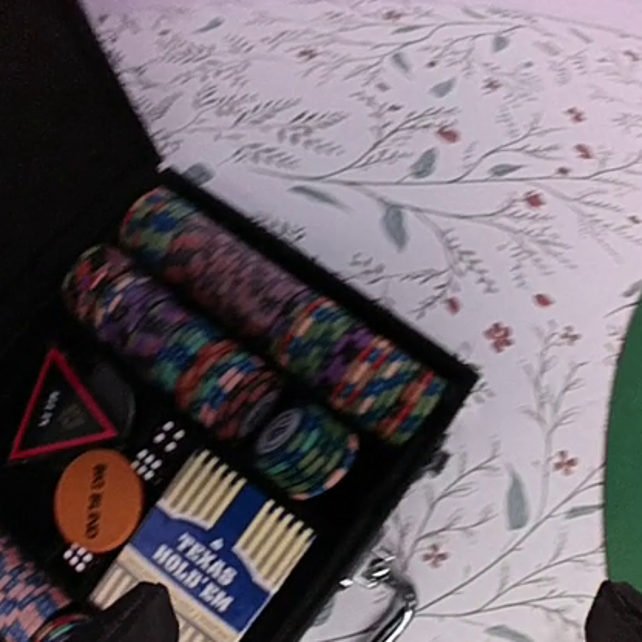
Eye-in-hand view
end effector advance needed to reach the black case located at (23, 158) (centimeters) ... 16
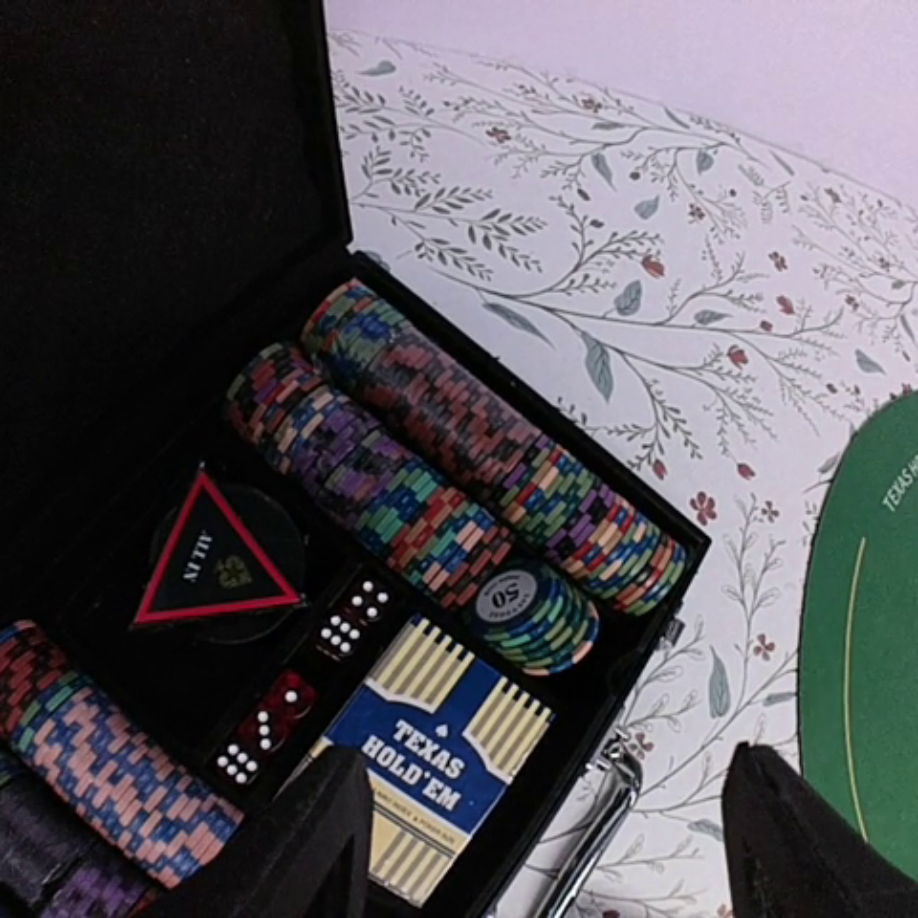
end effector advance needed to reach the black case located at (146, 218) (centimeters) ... 13
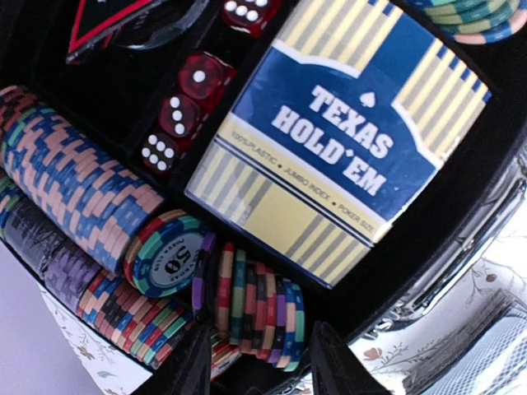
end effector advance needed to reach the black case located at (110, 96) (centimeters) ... 4
